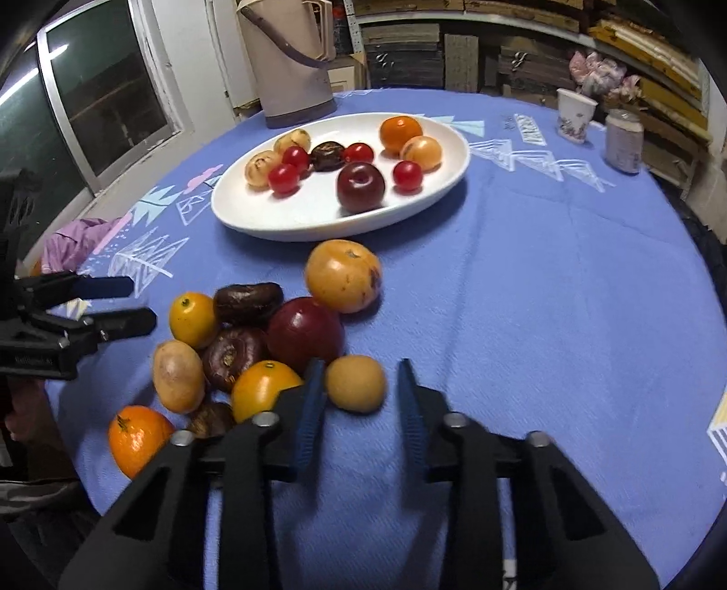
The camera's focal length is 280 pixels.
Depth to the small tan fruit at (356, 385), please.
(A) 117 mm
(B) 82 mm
A
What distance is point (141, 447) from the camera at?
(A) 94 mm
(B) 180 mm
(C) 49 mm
A
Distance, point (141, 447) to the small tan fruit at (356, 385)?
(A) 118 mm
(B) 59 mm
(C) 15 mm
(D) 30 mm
A
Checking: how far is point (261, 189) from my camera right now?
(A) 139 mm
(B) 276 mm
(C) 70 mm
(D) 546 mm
B
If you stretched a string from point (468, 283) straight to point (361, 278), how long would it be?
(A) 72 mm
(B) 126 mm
A
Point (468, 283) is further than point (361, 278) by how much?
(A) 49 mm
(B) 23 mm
B
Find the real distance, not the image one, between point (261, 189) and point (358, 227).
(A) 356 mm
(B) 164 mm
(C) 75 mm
B
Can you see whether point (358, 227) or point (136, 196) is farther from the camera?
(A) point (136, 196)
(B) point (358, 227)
A
